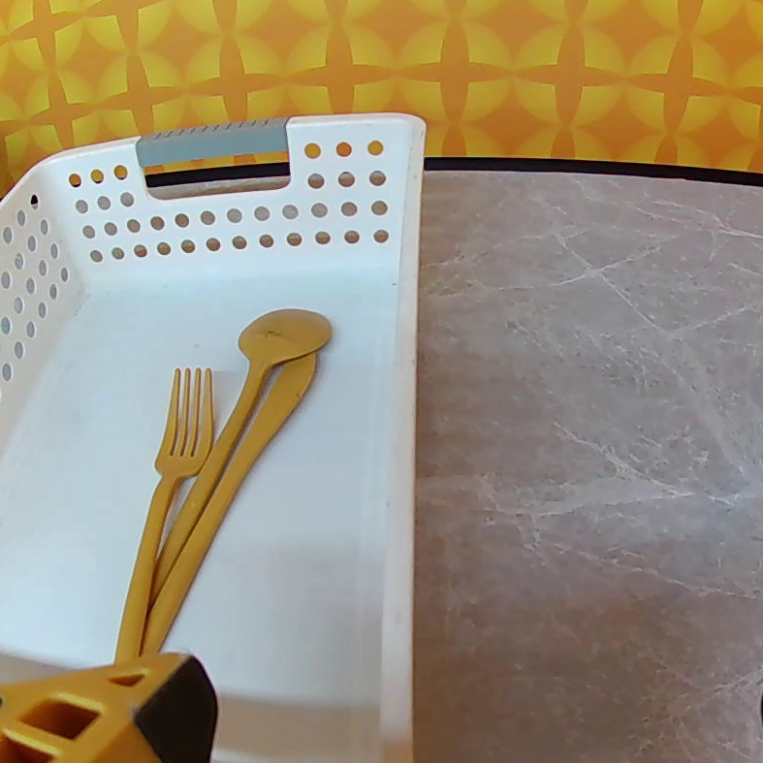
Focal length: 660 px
1. Can you tell me whether the tan spoon at [285, 334] is within 10 in of the gripper's fingertips in a straight line?
a: No
b: Yes
b
2. With the white basket at [5, 431] fixed, is moving the gripper to the right what it would take to align them?
a: Yes
b: No
b
3. In the photo, is the white basket at [5, 431] further right or further left than the fork at [190, 417]?
a: left
b: right
a
